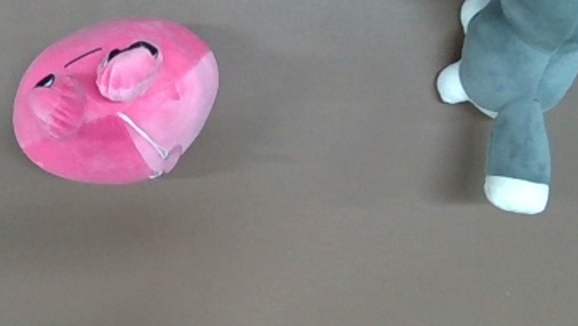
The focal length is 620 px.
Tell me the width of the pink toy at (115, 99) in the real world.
approximately 17.1 cm
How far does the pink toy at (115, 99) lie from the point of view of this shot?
approximately 46.2 cm
